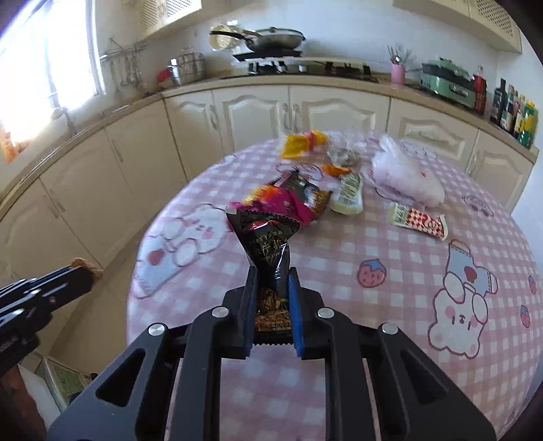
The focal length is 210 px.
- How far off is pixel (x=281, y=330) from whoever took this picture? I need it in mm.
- Close to 103 millimeters.
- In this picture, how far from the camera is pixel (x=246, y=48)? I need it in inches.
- Roughly 42.3 inches from the viewpoint.
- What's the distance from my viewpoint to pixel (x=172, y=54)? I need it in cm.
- 123.8 centimeters.
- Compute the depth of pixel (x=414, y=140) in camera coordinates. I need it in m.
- 0.631 meters or so.
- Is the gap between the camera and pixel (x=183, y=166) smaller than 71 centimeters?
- no
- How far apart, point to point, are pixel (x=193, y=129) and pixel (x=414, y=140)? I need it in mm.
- 1125 millimeters or so.
